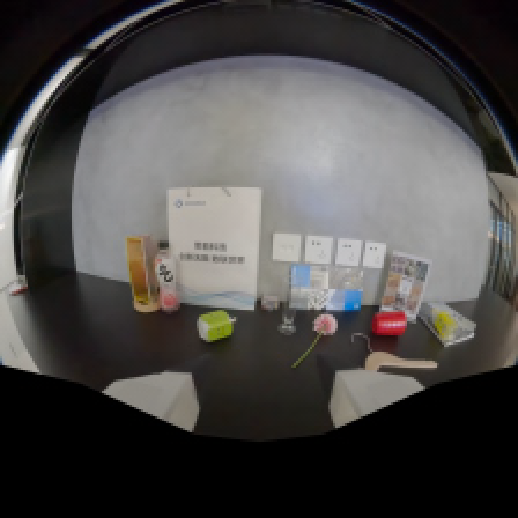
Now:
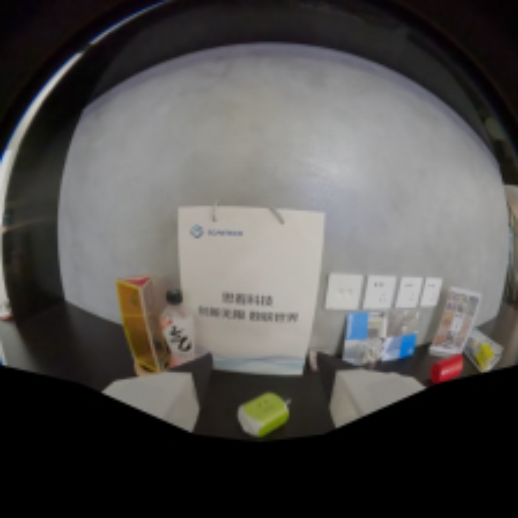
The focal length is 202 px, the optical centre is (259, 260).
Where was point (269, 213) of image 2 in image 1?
[221, 190]
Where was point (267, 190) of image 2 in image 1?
[228, 175]
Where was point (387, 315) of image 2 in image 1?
[328, 270]
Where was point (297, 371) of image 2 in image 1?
[249, 306]
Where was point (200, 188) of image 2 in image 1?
[184, 176]
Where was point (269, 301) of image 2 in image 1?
[224, 248]
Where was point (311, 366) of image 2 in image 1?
[262, 305]
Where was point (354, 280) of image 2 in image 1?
[294, 239]
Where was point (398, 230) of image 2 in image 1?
[333, 200]
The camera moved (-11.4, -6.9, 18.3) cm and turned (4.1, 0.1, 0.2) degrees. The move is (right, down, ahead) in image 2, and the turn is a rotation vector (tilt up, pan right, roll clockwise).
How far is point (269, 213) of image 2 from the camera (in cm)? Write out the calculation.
Same point in image 1: (221, 190)
Lens distortion: small
With the camera's turn undone = (221, 190) rotated by (-4.1, -0.1, -0.2) degrees = (221, 206)
Parallax in x = 221 - 269 = -48 px
Pixels from centre = 221 - 259 = -38 px
Depth = (focal length · move right - pixels from centre · move ahead) / parallax = (202 · (-11.4) - (-38) · 18.3) / (-48) = (-2302.8 - (-695.4)) / (-48) = -1607.4 / (-48) = 33.5 cm
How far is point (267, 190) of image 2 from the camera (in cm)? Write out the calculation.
Same point in image 1: (228, 175)
Lens distortion: too large to triangulate
Depth by eye ≈ 42.3 cm
